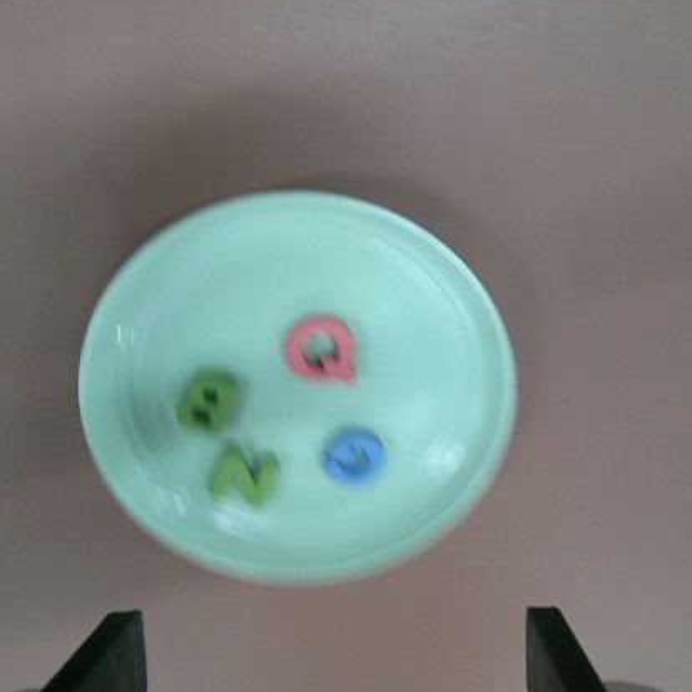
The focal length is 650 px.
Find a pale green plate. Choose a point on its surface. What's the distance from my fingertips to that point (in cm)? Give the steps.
Where the fingertips would meet: pixel (335, 619), depth ≈ 16.4 cm
Pale green plate: pixel (213, 296), depth ≈ 29.4 cm
Forward = object depth - fingertip depth = 29.4 - 16.4 = 13.0 cm
Right of the fingertips ≈ -6.4 cm
Down from the fingertips ≈ -9.9 cm
Straight-line distance = sqrt(forward^2 + right^2 + down^2) = sqrt(13.0^2 + (-6.4)^2 + (-9.9)^2) = 17.5 cm
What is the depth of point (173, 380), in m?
0.310
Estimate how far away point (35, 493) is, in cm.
33.6
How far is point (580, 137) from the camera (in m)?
0.282
